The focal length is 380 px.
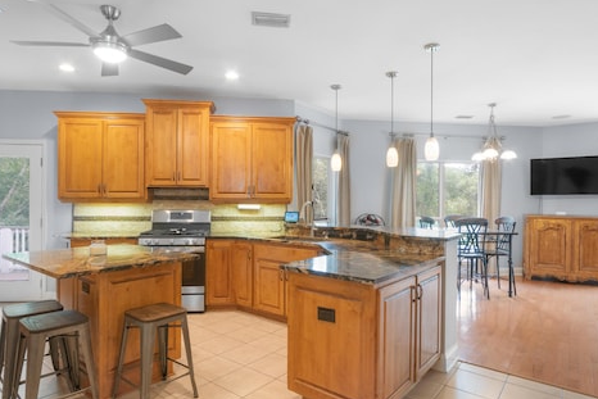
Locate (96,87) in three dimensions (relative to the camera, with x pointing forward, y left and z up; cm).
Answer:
(495, 255, 141)

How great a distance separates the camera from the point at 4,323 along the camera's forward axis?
2508mm

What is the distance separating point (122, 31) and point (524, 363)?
439 cm

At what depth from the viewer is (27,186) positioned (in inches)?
200

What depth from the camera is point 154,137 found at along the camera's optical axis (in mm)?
4779

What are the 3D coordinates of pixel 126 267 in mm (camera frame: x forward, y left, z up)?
(2408, 1073, -426)

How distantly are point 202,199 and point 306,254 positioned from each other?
76.9 inches

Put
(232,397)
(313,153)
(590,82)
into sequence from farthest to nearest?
(313,153)
(590,82)
(232,397)

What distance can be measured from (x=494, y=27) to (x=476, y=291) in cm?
378

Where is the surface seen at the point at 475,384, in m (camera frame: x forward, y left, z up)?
(2.71, -1.31, -1.37)

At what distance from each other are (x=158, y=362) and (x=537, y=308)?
440 cm

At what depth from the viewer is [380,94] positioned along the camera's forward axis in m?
5.13

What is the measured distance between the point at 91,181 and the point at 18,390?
2.75 meters

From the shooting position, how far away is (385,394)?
2.18 m

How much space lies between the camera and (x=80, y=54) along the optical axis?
383 centimetres

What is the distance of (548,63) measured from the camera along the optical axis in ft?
12.5

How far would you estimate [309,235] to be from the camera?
4433mm

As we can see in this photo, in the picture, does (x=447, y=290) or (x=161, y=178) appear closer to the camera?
(x=447, y=290)

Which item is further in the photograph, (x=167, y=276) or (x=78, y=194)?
(x=78, y=194)

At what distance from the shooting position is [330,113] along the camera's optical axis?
632cm

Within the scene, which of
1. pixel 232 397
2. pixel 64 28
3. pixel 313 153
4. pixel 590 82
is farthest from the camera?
pixel 313 153

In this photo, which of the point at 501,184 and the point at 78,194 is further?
the point at 501,184

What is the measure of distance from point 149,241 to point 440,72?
3.87 meters
